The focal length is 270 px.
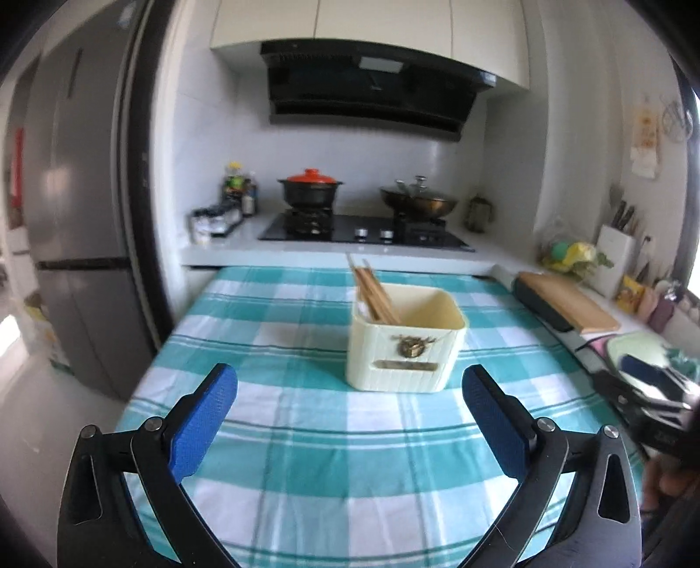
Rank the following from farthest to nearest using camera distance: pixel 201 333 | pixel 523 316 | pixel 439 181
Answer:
1. pixel 439 181
2. pixel 523 316
3. pixel 201 333

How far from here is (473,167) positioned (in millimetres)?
1198

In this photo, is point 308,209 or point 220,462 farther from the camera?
point 308,209

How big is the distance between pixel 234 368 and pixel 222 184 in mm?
931

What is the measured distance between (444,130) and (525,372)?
1085 millimetres

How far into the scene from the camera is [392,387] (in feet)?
1.26

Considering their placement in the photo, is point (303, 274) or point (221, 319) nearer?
point (221, 319)

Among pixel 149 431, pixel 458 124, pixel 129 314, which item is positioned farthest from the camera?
pixel 458 124

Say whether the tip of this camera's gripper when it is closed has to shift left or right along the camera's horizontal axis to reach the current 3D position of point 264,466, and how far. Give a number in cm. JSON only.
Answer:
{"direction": "left", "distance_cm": 9.9}

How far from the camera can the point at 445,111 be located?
94.0 cm

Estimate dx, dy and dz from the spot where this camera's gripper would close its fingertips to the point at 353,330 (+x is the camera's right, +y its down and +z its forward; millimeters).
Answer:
(8, 21, 226)

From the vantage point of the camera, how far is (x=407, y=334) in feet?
1.10

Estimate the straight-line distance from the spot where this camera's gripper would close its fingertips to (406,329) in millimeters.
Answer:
218

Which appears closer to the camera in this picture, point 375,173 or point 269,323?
point 269,323

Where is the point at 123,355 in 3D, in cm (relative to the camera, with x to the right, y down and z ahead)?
(-92.1, 27.0, 80.2)

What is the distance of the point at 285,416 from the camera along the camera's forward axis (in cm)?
33.5

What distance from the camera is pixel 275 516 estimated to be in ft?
0.67

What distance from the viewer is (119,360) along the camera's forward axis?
2.672 feet

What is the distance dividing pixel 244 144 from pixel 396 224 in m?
0.80

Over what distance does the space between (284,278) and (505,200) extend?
1.01m

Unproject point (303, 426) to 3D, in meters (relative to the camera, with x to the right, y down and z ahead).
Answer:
(-0.059, 0.183, 0.324)

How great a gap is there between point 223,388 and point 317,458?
0.805 feet

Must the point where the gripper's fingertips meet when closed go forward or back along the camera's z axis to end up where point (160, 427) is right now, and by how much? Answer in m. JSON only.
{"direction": "back", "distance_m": 0.067}

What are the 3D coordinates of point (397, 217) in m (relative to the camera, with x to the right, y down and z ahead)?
(0.202, -0.289, 1.052)

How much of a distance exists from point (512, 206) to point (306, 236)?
0.88 meters

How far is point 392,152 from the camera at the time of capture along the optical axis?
3.815 feet

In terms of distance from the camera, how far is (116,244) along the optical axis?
0.62 m
